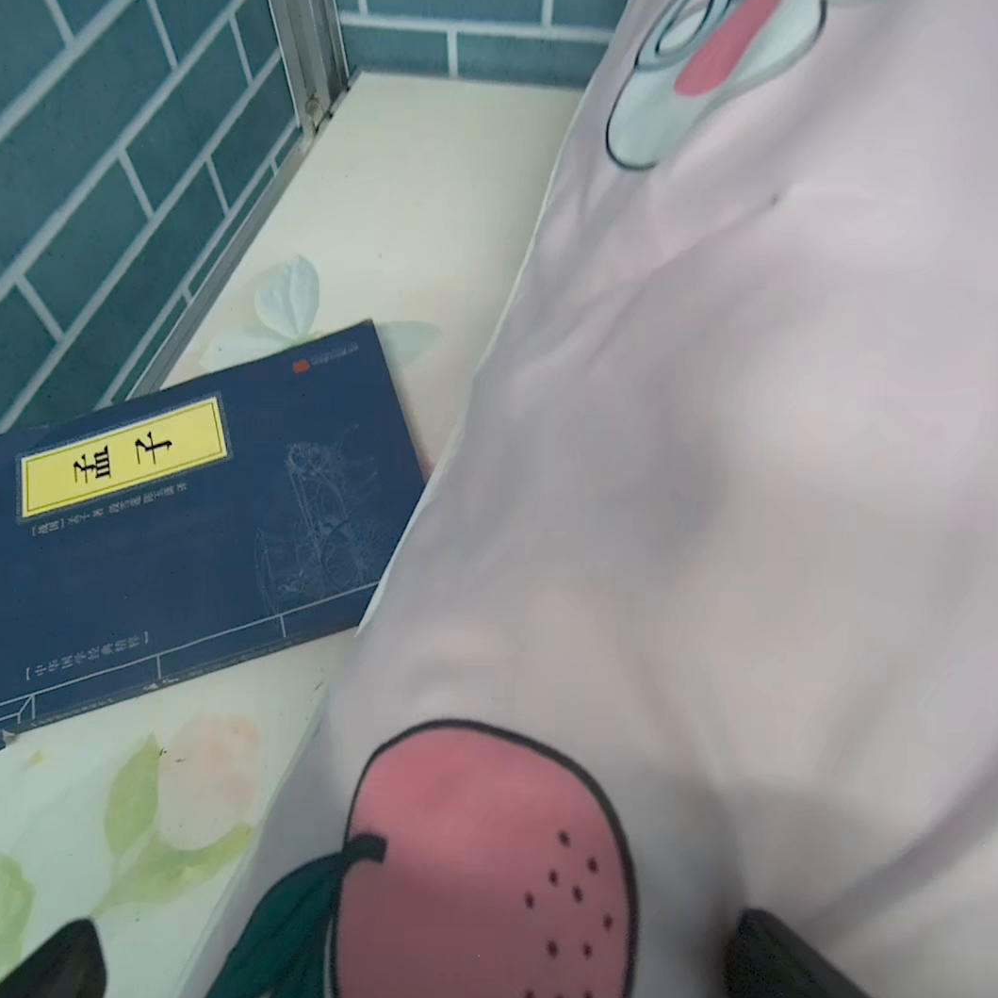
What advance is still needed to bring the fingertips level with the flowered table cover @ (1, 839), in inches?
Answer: 3.9 in
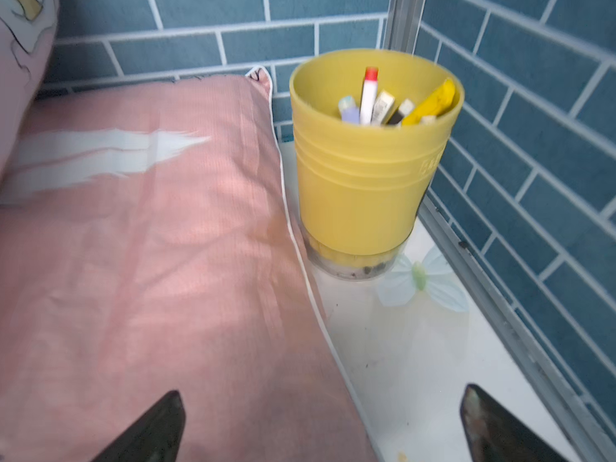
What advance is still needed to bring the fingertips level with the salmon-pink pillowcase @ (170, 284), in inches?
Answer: 3.2 in
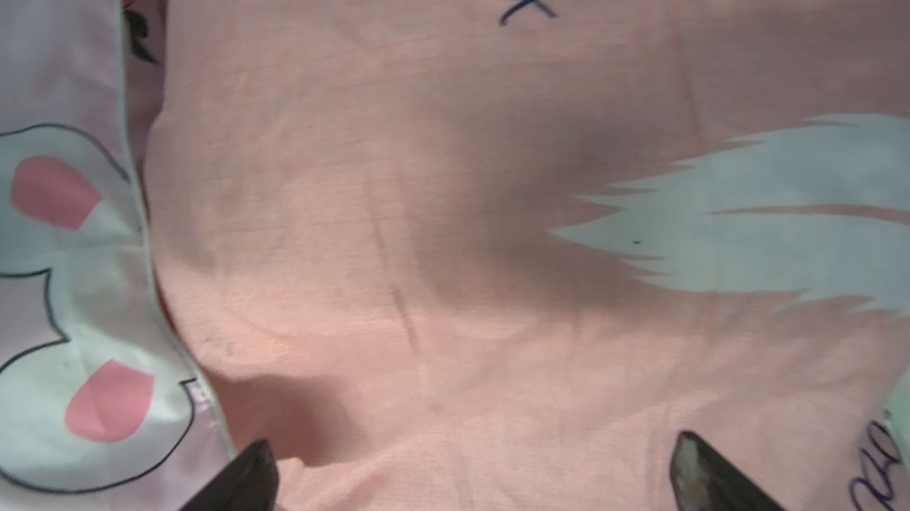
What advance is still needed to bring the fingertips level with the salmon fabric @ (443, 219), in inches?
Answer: 3.0 in
